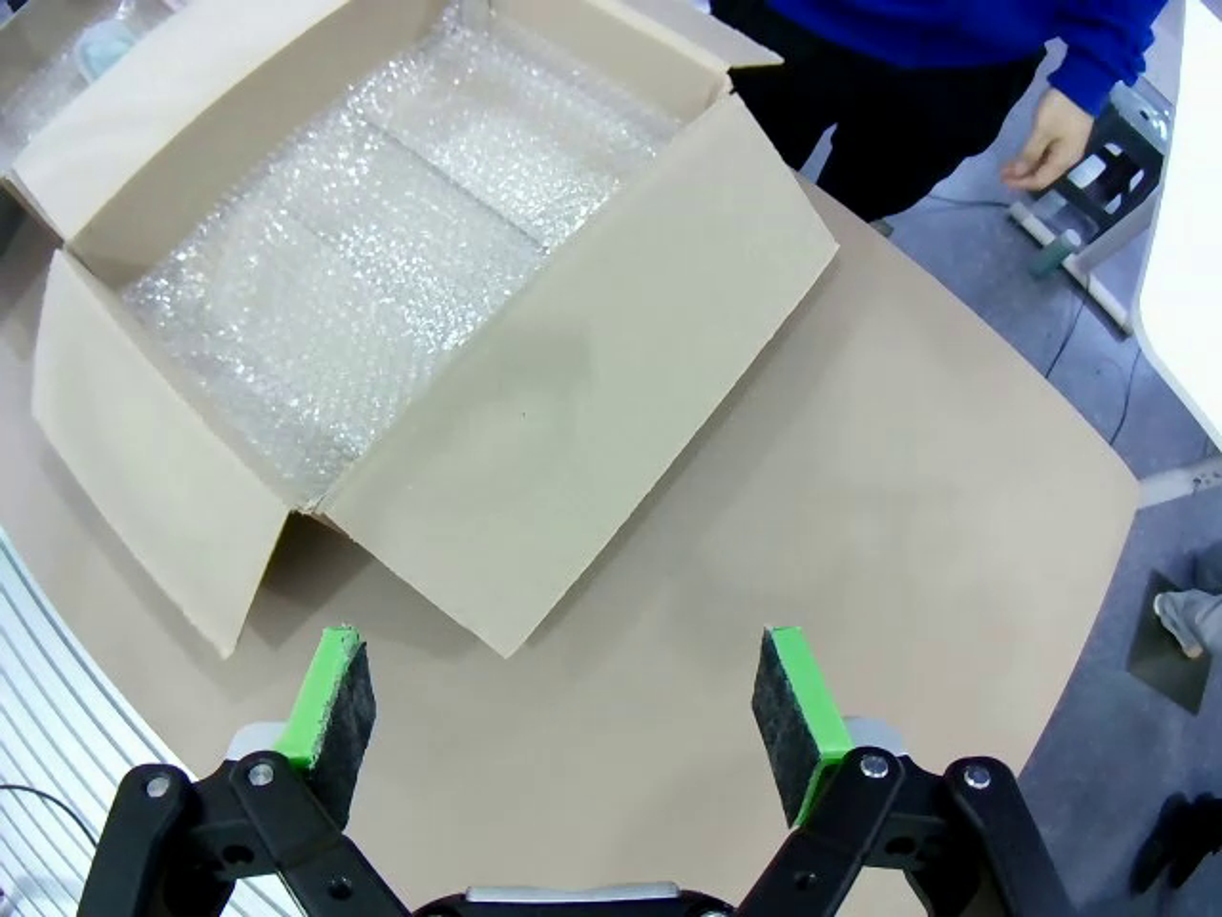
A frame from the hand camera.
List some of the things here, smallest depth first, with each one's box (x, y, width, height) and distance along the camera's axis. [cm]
1. black metal device: [78, 747, 997, 170]; 8.3 cm
2. open cardboard box: [15, 0, 819, 655]; 33.8 cm
3. clear bubble wrap: [124, 8, 556, 500]; 41.7 cm
4. gray shoe: [1153, 592, 52, 67]; 136.6 cm

